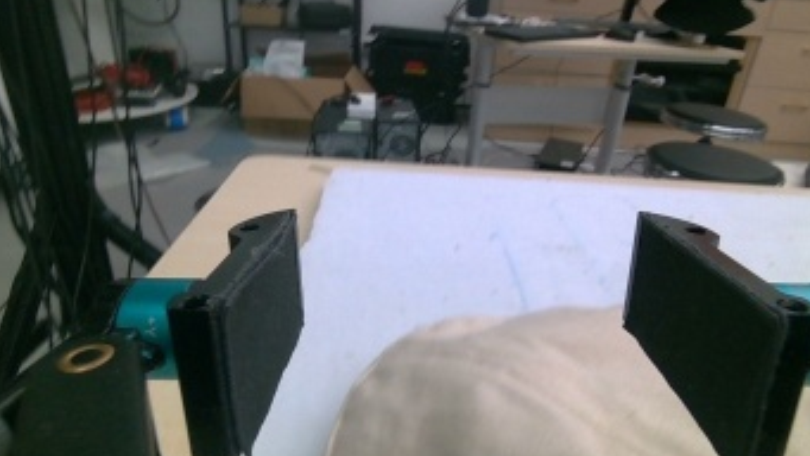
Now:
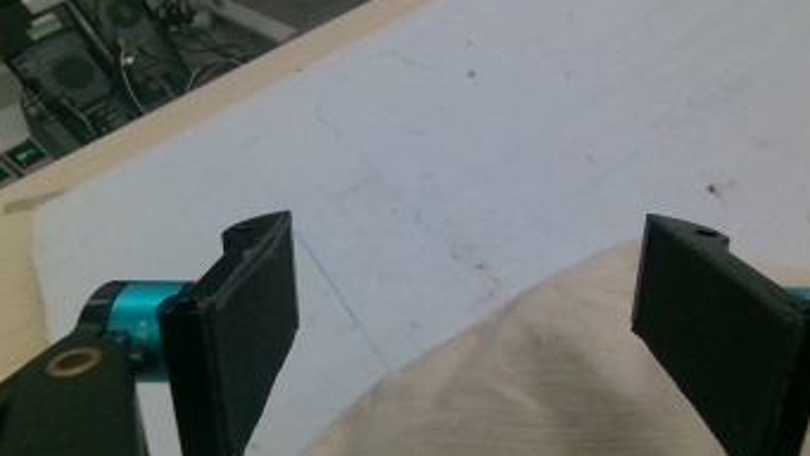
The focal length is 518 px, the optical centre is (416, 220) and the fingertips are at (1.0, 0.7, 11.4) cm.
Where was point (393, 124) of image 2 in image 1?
[606, 230]
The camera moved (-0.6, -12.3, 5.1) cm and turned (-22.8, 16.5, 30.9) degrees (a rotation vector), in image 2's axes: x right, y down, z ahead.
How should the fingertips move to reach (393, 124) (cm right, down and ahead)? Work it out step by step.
In image 1: (606, 230)
Lens distortion: small
With the camera's turn undone = (606, 230) rotated by (22.8, -16.5, -30.9) degrees = (385, -38)
Disparity in y = -38 − 124 = -162 px
Pixels from centre = -38 − 220 = -258 px
Depth = (focal length × move down − pixels from centre × move ahead) / disparity = (518 × (-12.3) − (-258) × 5.1) / (-162) = (-6371.4 − (-1315.8)) / (-162) = -5055.6 / (-162) = 31.2 cm
Right of the camera = (x − centre x) × depth / focal length = (393 − 416) × 31.2 / 518 = -1.4 cm
Down from the camera = (y − centre y) × depth / focal length = (124 − 220) × 31.2 / 518 = -5.8 cm
Offset = (right, down, depth) − fingertips = (-1.4, -5.8, 31.2) − (1.0, 0.7, 11.4) = (-2.4, -6.5, 19.8) cm
If I closed now, would that point be between the fingertips? no
